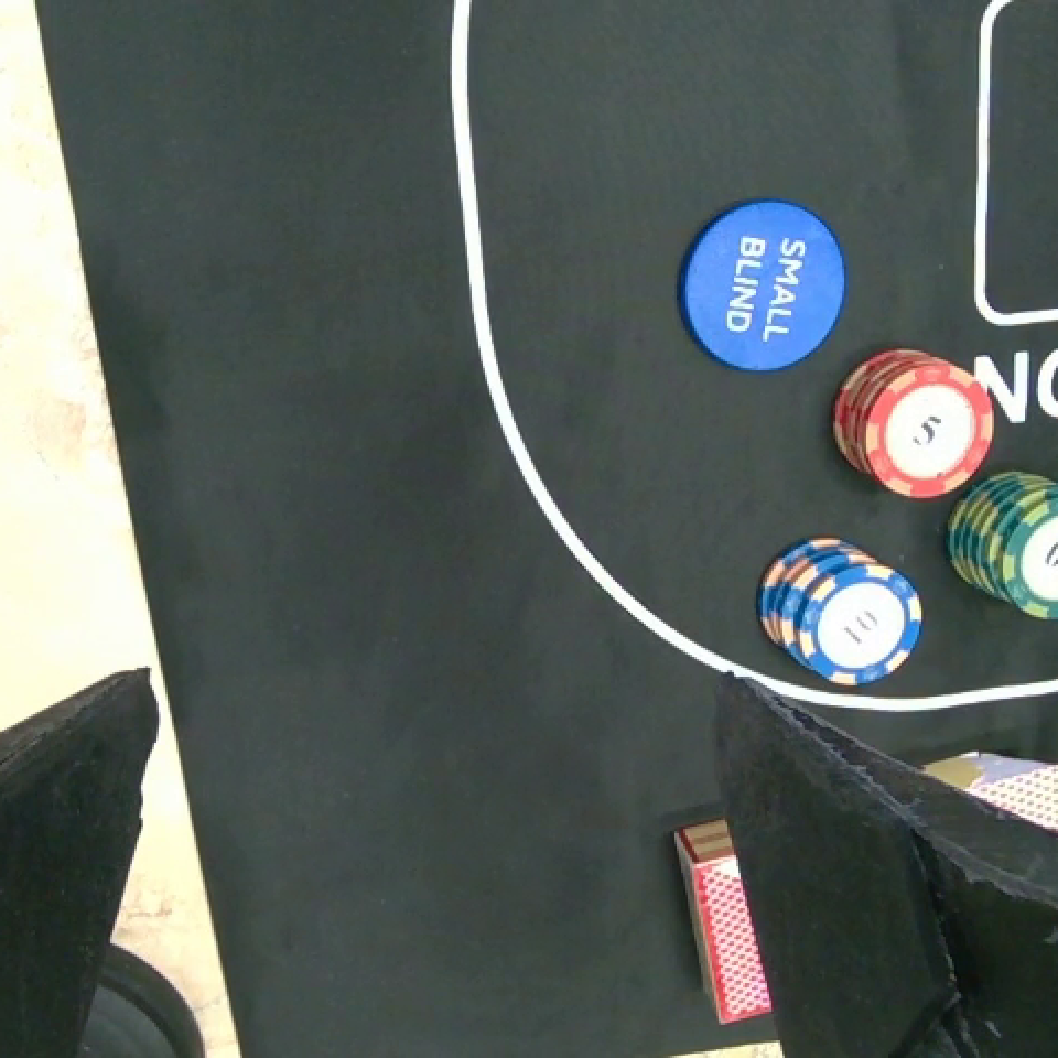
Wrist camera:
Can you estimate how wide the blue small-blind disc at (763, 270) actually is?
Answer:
about 0.049 m
